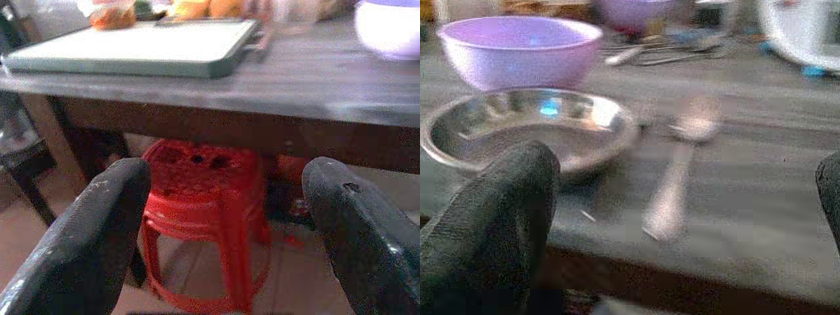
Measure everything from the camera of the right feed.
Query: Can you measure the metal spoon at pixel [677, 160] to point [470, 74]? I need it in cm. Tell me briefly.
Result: roughly 19.1 cm
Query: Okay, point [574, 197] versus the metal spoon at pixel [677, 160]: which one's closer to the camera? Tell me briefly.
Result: Point [574, 197] is closer.
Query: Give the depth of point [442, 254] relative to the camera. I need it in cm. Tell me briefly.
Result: I'd say 6.0 cm.
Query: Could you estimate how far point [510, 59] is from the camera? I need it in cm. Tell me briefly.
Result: Approximately 31.5 cm.
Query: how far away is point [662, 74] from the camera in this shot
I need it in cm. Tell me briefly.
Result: The depth is 48.3 cm.
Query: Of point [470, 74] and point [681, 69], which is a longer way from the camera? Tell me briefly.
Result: Point [681, 69], I'd say.
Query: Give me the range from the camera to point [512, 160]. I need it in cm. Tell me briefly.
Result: Around 8.6 cm.
